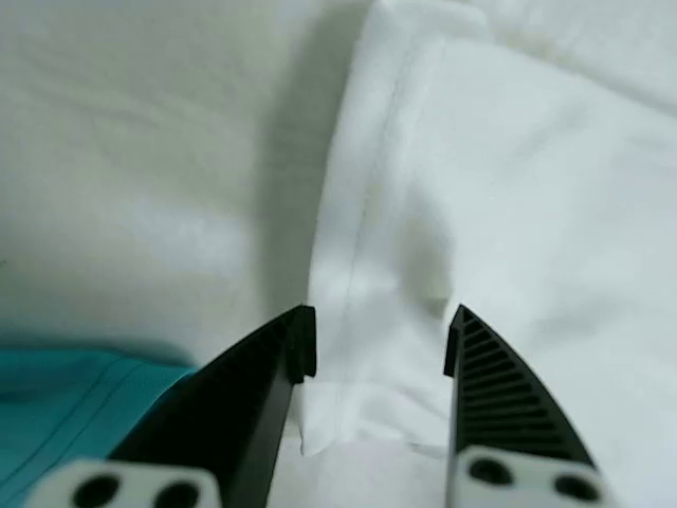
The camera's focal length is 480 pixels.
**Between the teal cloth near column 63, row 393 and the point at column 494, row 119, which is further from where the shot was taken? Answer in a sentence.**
Seen from the camera, of the point at column 494, row 119 and the teal cloth near column 63, row 393 the further one is the teal cloth near column 63, row 393.

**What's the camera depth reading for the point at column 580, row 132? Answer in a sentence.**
The point at column 580, row 132 appears at a camera distance of 13.3 centimetres.

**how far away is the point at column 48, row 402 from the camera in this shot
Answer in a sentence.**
The depth of the point at column 48, row 402 is 16.1 centimetres.

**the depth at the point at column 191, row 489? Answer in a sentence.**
The distance from the camera to the point at column 191, row 489 comes out to 7.1 centimetres.

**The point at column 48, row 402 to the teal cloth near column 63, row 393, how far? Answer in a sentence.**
The distance of the point at column 48, row 402 from the teal cloth near column 63, row 393 is about 0.7 centimetres.

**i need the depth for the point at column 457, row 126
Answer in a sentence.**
The point at column 457, row 126 sits 13.2 centimetres from the camera.

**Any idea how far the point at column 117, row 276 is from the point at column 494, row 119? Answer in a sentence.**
As the crow flies, the point at column 117, row 276 to the point at column 494, row 119 is 12.2 centimetres.

